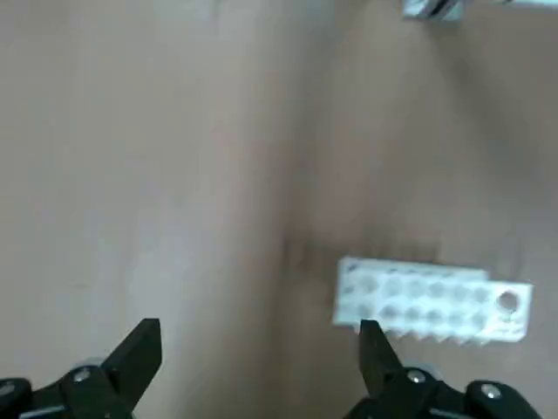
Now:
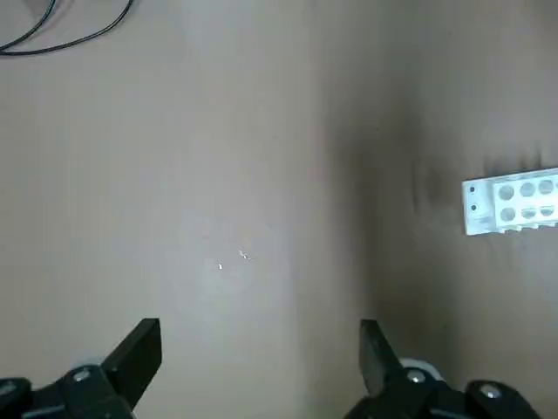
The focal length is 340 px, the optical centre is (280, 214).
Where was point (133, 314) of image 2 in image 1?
out of view
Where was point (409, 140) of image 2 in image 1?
[290, 193]
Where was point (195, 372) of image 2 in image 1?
out of view
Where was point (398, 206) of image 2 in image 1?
[262, 267]
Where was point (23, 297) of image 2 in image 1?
out of view
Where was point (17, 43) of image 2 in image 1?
out of view
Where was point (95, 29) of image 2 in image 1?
out of view
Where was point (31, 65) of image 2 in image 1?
out of view
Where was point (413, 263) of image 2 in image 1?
[266, 339]
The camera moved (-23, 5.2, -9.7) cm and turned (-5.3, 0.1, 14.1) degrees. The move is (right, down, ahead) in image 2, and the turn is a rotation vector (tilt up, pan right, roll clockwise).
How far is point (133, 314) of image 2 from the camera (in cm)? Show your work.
In image 1: out of view, so can't triangulate
Depth ≈ 64.7 cm
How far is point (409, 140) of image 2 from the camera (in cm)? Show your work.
In image 1: (290, 193)
Lens distortion: small
Corrected for the turn = (290, 193) rotated by (5.3, -0.1, -14.1) degrees = (280, 160)
Disparity in x = 280 - 409 = -129 px
Pixels from centre = 280 - 280 = 0 px
Depth = (focal length * move right - pixels from centre * move ahead) / disparity = (340 * (-23) - 0 * (-9.7)) / (-129) = (-7820 - 0) / (-129) = -7820 / (-129) = 60.6 cm
